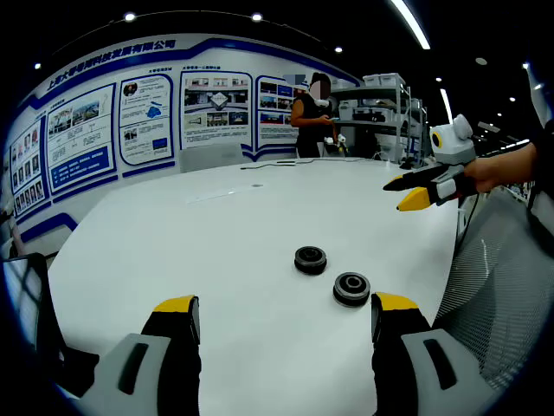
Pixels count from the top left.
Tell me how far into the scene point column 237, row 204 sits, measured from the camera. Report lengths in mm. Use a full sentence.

The range from the camera to point column 237, row 204 is 471 mm.

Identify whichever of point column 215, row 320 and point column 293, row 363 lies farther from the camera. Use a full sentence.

Comparing how far point column 215, row 320 and point column 293, row 363 are from the camera, the farther is point column 215, row 320.

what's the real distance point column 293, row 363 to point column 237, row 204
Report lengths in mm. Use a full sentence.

Measured in 3D, the distance from point column 293, row 363 to point column 237, row 204 is 406 mm.

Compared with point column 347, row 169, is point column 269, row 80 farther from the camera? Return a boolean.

true

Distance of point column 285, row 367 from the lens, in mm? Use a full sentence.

Looking through the camera, point column 285, row 367 is about 113 mm away.

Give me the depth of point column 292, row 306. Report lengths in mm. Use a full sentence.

The photo places point column 292, row 306 at a depth of 180 mm.

